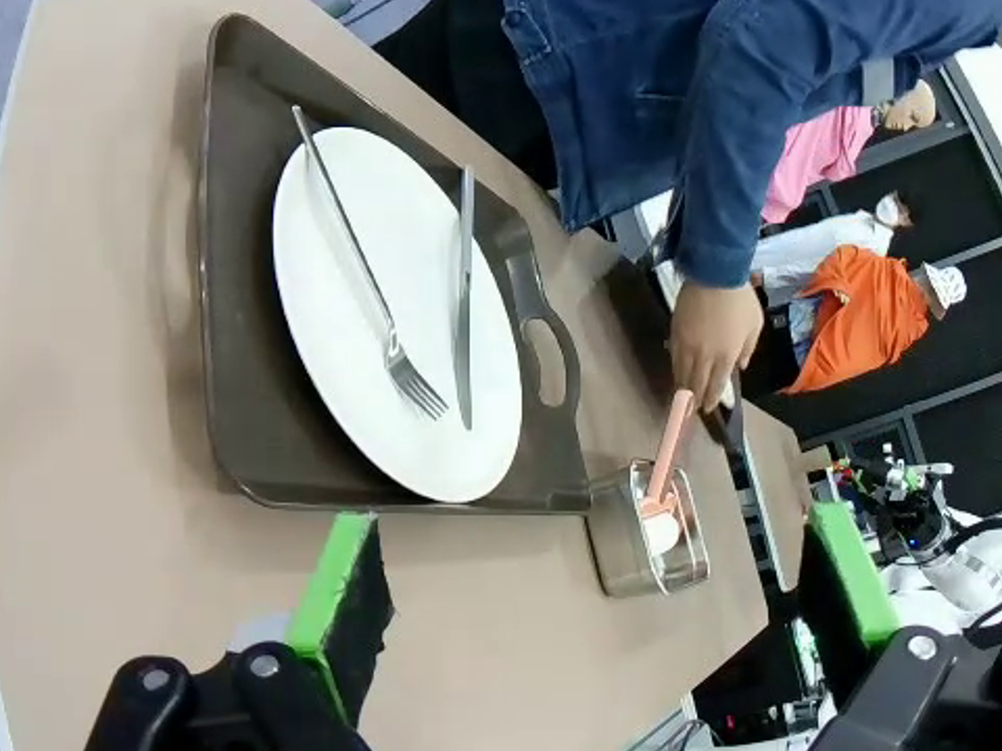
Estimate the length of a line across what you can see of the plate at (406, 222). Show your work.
Real span ≈ 25.0 cm
Edges: (315, 134), (477, 498)
Span in pixels = √((477 − 315)² + (498 − 134)²) = 398 px
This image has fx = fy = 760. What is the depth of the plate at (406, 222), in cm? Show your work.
Depth = focal length × real span ÷ span in pixels = 760 × 25.0 ÷ 398 = 47.7 cm
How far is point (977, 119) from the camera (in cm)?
404.7
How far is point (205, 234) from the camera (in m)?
0.327
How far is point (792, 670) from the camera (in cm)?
191.3
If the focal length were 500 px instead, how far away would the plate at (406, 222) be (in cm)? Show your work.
Depth = focal length × real span ÷ span in pixels = 500 × 25.0 ÷ 398 = 31.4 cm
